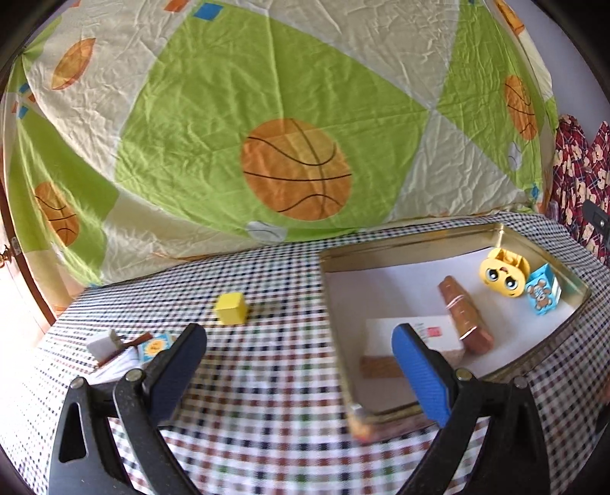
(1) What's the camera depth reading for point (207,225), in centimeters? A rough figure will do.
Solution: Its depth is about 37 cm.
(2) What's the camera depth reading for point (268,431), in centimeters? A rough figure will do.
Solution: Its depth is about 14 cm.
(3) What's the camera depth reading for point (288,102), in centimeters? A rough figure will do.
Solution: Its depth is about 27 cm.
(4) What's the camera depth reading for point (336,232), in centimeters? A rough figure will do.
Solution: Its depth is about 39 cm.
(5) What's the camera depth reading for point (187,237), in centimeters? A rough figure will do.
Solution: Its depth is about 38 cm.
